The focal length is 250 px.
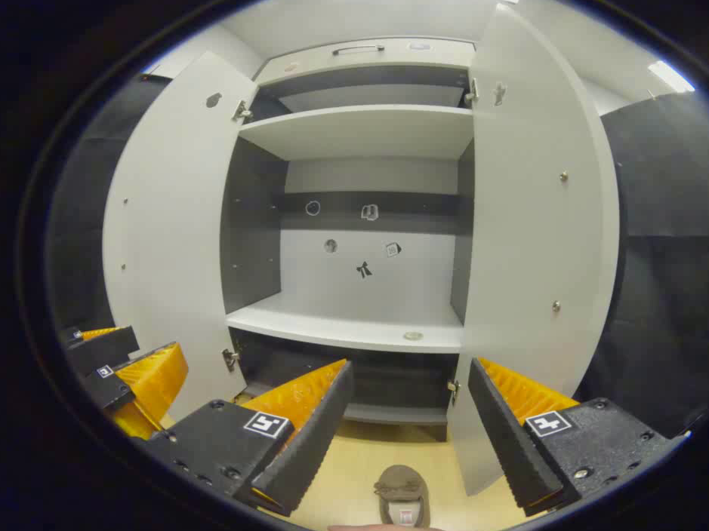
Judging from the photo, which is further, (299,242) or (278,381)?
(299,242)

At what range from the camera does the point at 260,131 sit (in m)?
0.427

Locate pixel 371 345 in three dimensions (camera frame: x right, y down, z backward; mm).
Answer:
(24, 147, -371)

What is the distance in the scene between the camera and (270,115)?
486 millimetres

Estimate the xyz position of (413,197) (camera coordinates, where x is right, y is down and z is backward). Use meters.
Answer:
(0.149, -0.207, -0.602)

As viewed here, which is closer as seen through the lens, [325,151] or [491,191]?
[491,191]

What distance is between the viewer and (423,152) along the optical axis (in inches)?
20.84

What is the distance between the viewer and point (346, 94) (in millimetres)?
480

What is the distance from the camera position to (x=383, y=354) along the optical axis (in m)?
0.631

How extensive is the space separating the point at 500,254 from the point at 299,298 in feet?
1.718

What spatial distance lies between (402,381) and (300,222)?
1.827ft

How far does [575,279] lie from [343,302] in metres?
0.612

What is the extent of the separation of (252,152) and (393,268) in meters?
0.505

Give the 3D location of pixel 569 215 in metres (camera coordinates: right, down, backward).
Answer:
(0.129, -0.037, -0.101)

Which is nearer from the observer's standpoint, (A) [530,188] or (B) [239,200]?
(A) [530,188]

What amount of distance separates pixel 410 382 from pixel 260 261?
1.672 feet

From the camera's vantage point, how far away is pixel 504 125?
0.183 metres

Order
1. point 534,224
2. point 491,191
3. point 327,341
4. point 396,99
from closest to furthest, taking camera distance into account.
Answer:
point 534,224 < point 491,191 < point 327,341 < point 396,99

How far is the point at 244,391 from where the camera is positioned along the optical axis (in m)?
0.445

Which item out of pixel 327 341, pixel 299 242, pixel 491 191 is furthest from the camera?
pixel 299 242

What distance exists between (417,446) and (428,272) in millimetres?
503

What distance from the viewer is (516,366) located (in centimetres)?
15.4

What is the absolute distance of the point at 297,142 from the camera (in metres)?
0.517
